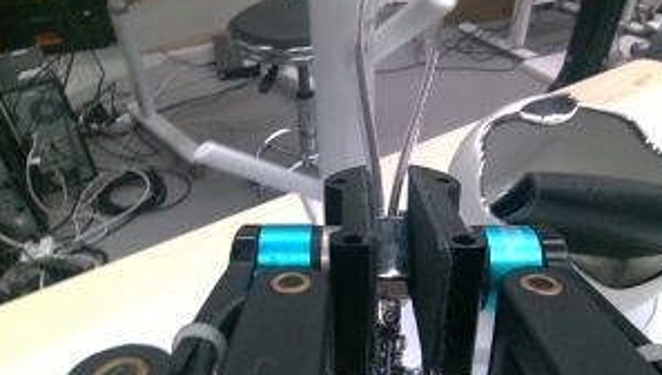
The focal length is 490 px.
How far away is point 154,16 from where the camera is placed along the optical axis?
1.576 metres

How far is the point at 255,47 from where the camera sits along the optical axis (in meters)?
1.041

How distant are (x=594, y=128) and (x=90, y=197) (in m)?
1.427

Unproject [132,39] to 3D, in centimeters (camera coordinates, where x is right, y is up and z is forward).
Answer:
(-61.1, 45.6, 152.4)

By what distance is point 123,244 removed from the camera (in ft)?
4.289

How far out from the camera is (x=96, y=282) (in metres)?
0.342

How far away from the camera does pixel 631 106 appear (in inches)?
20.04

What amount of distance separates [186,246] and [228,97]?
5.406ft

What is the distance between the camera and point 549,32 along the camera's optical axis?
2422mm

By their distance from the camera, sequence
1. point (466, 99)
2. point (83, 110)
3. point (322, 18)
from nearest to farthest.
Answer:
point (322, 18)
point (83, 110)
point (466, 99)

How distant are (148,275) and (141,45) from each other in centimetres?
144.9

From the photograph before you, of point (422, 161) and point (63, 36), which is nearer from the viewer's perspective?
point (422, 161)

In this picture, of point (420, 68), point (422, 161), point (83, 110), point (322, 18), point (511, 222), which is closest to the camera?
point (322, 18)

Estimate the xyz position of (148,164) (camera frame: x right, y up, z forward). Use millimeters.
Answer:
(-592, 74, 1593)

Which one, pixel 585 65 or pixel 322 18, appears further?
pixel 585 65

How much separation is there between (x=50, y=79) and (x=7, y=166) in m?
0.282

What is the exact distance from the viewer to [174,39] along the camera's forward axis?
1.656 m

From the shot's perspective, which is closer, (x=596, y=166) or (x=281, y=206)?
(x=596, y=166)

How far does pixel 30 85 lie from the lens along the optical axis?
1.324 metres

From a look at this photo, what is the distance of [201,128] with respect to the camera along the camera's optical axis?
1.757 m

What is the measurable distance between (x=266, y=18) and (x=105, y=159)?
828 mm

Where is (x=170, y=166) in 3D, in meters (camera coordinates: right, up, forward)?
(-0.518, 0.067, 1.585)

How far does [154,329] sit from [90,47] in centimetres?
241.8
